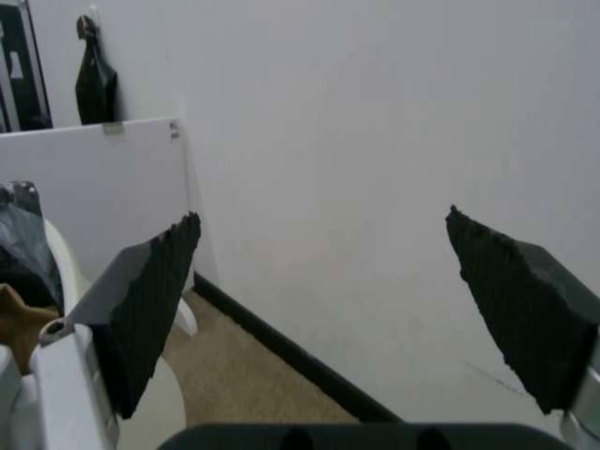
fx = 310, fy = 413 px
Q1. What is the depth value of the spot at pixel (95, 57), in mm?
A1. 1040 mm.

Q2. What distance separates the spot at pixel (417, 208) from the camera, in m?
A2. 0.489 m.

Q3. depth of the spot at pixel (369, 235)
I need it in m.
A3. 0.552 m.

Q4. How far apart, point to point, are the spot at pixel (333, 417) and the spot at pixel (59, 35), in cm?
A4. 152.2 cm.

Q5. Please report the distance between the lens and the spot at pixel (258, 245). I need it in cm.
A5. 74.8 cm.

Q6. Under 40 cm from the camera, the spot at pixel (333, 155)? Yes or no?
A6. No.

